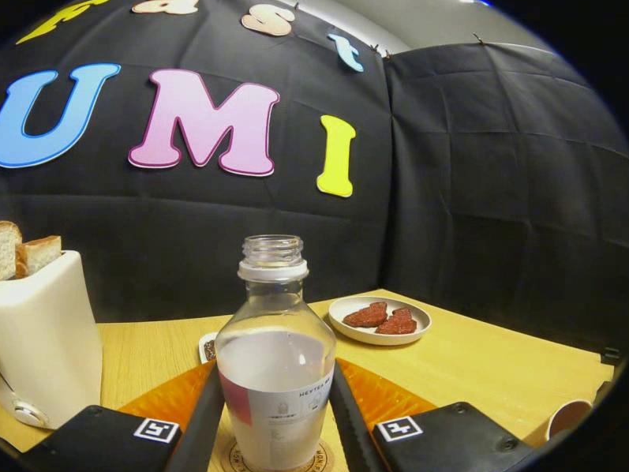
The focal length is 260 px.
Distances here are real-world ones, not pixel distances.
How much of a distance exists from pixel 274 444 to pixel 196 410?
0.060 m

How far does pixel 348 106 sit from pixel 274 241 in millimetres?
906

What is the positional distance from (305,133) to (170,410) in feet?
2.431

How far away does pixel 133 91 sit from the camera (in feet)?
1.163

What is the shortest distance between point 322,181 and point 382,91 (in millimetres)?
717

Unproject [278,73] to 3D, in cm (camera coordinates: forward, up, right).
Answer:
(60.6, 54.4, -8.4)

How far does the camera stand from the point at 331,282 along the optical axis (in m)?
0.795

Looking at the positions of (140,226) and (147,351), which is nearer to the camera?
(147,351)

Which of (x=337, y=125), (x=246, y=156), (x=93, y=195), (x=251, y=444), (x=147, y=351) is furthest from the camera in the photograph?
(x=337, y=125)

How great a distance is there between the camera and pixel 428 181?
3.212 feet

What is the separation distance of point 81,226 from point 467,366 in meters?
0.710

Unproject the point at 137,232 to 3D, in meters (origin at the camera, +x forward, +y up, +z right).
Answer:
(0.404, 0.014, -0.328)

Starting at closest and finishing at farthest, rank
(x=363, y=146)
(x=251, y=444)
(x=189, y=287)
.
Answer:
(x=251, y=444), (x=189, y=287), (x=363, y=146)

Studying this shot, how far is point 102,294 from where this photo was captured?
35.1cm

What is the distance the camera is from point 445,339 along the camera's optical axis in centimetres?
40.4

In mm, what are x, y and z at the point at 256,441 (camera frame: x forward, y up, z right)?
(96, -130, -28)

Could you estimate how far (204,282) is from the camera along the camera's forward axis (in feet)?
1.658

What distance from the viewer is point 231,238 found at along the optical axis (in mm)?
548

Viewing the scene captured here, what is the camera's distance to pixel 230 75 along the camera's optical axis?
1.666 feet

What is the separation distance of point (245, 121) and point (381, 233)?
2.198ft

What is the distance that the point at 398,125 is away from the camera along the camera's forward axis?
1038 mm

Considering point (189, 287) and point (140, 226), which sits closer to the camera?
point (140, 226)

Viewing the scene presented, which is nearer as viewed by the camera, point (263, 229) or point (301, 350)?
point (301, 350)
